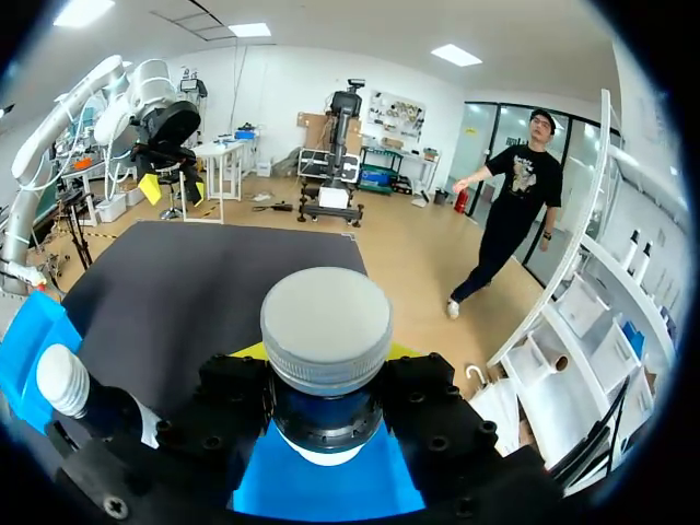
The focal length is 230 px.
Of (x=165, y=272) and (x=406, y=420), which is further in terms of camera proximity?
(x=165, y=272)

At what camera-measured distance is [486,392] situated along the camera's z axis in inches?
34.31

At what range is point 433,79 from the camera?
10.350ft

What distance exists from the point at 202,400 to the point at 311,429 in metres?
0.052

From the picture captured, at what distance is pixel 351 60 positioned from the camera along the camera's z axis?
115.93 inches

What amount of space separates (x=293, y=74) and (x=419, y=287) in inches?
150.55

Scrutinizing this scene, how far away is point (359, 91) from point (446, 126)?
1873 millimetres

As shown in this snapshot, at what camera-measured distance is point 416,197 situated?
12.912ft

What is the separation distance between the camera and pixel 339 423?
8.6 centimetres

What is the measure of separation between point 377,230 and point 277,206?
3.878 ft

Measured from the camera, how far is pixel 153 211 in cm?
204.2

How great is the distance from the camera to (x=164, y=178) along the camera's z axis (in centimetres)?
188.1

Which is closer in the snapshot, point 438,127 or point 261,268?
point 261,268

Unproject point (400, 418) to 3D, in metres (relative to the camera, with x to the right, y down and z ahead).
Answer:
(0.024, 0.061, 0.069)

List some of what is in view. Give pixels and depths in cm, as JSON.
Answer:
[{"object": "cap", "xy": [326, 326], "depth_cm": 7.5}]

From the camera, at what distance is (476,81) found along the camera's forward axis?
9.082 feet

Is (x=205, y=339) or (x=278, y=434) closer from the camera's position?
(x=278, y=434)

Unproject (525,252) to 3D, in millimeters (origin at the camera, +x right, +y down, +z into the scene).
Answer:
(2668, -57, 2479)
